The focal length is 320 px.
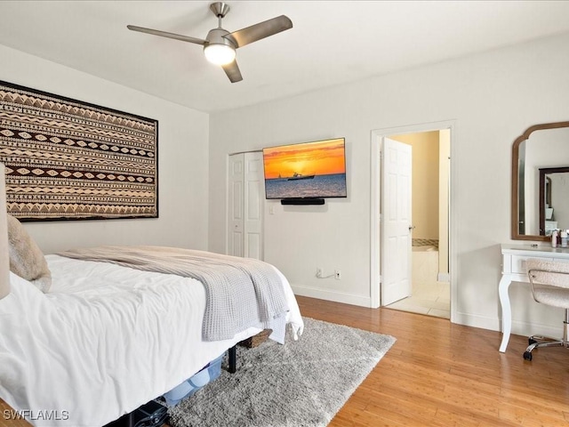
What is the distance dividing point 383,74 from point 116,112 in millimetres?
3170

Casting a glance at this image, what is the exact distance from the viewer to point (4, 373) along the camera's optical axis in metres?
1.03

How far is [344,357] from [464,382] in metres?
0.80

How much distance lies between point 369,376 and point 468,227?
1833 mm

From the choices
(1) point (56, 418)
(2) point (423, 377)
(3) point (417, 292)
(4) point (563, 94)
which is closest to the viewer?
(1) point (56, 418)

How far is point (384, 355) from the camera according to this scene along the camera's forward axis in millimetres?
2498

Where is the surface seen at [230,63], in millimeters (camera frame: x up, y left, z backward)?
(1216, 436, -2582)

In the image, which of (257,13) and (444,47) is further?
(444,47)

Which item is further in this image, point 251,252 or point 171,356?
point 251,252

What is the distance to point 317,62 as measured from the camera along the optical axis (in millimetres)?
3279

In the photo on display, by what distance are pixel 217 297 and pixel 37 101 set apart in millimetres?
2977

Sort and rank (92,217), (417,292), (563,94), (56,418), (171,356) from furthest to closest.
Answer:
1. (417,292)
2. (92,217)
3. (563,94)
4. (171,356)
5. (56,418)

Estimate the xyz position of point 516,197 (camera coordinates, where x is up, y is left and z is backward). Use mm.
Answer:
(142, -2108, -2896)

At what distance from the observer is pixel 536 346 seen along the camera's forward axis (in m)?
2.47

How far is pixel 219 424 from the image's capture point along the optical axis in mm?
1655

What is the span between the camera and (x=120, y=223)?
3939mm

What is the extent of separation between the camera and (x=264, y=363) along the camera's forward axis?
2.30 metres

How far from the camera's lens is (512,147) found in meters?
2.92

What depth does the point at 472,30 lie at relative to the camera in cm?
267

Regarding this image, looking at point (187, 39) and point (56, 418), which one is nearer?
point (56, 418)

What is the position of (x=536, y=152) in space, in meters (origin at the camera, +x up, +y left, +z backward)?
(0.54, -2.25, -2.84)

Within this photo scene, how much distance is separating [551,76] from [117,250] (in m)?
4.11

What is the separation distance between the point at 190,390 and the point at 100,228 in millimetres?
2618
